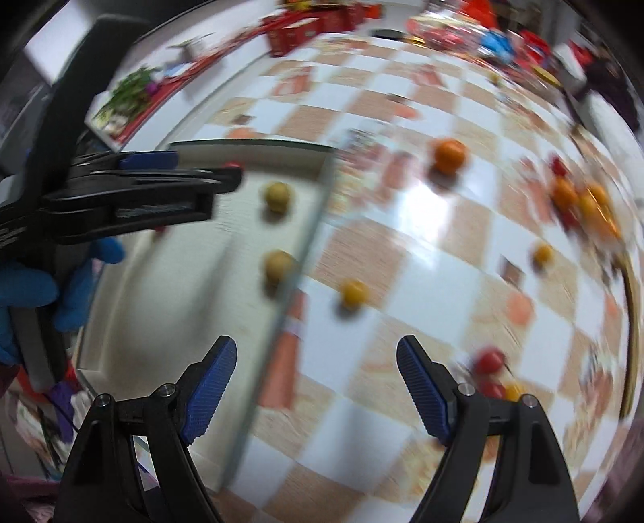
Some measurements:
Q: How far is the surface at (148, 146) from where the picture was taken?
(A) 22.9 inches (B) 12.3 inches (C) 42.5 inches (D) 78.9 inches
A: C
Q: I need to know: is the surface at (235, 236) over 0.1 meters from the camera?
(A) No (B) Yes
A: B
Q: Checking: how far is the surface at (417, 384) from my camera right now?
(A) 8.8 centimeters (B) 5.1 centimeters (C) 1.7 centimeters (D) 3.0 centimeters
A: A
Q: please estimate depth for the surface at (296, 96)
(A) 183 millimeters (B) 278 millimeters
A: B
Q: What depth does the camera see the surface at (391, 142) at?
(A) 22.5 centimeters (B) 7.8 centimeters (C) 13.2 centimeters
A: A
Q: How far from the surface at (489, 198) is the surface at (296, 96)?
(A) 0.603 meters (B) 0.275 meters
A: B
